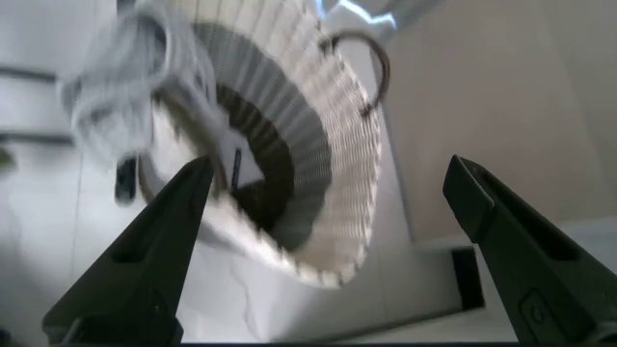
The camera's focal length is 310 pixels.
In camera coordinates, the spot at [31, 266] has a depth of 60 centimeters.
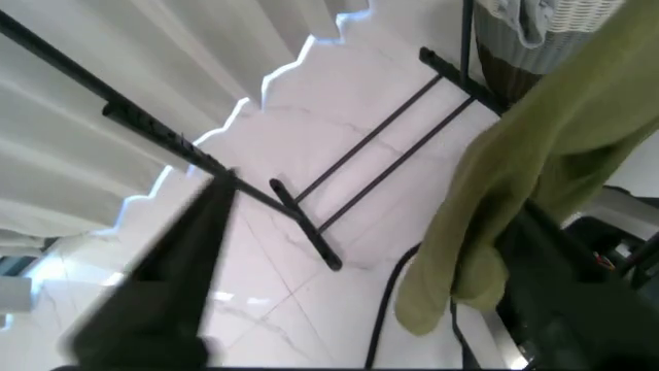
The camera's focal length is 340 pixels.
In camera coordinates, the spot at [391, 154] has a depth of 113 centimeters.
